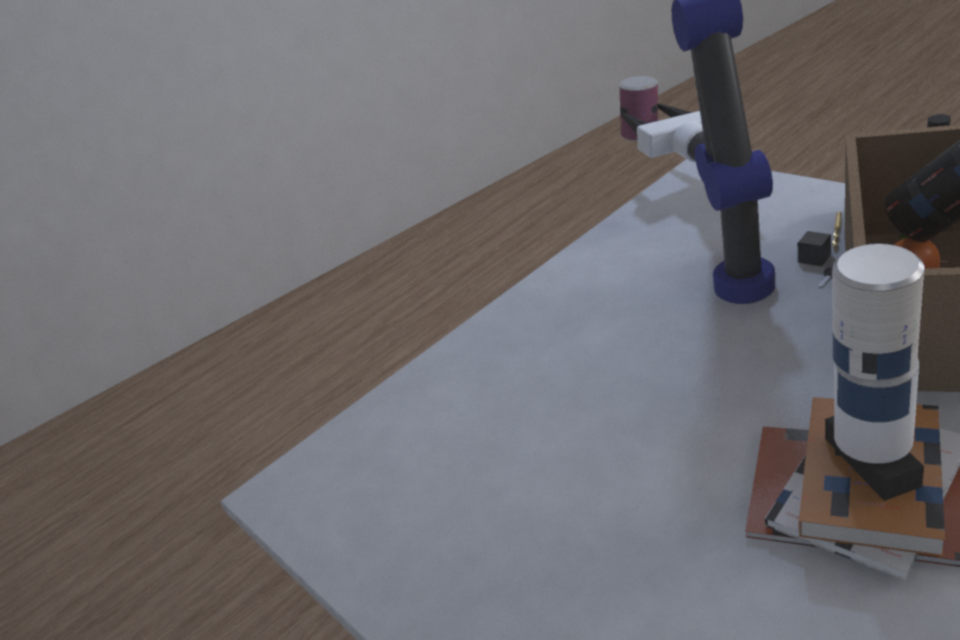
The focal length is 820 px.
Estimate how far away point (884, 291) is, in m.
0.713
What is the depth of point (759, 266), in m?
1.221
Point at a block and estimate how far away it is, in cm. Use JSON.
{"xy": [814, 248], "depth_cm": 125.0}
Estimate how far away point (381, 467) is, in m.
1.125
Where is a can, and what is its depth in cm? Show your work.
Pixel: (876, 311)
Edges: (878, 244), (878, 380)
Span in pixels = 380 - 244 = 136 px
Physical span ≈ 12.6 cm
Distance from the camera = focal length · physical span / span in pixels = 820 · 12.6 / 136 = 76.0 cm
